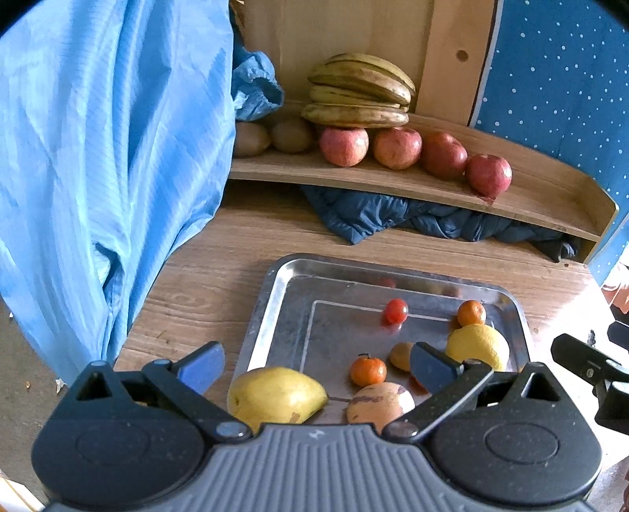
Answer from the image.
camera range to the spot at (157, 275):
314 mm
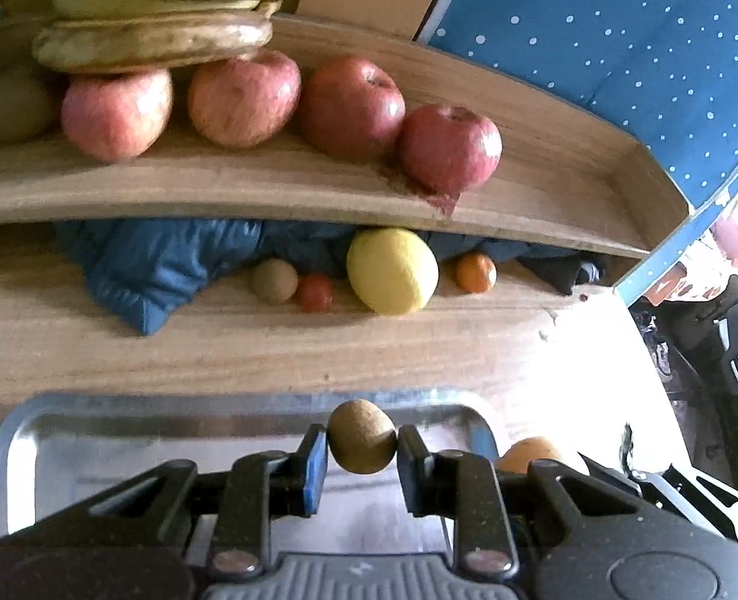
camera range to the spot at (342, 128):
244 mm
